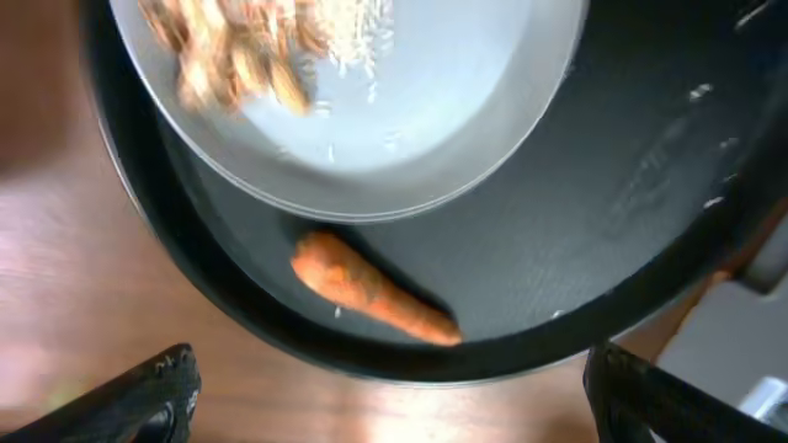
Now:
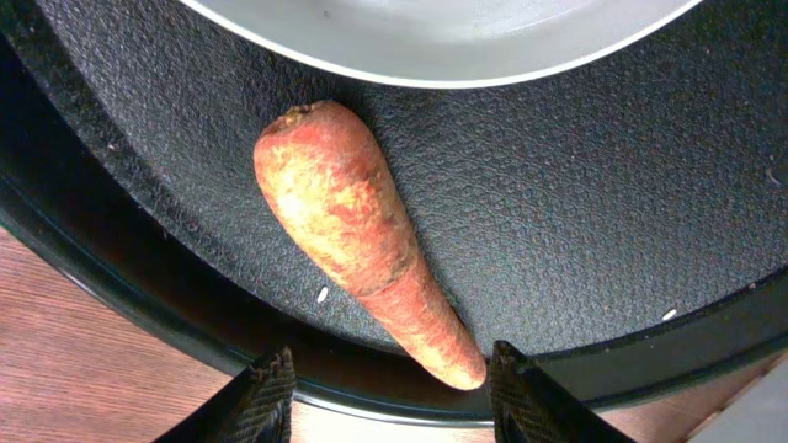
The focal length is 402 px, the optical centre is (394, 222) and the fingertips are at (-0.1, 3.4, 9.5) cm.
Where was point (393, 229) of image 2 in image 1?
[359, 282]
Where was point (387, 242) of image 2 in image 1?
[358, 287]
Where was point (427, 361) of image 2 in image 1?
[414, 333]
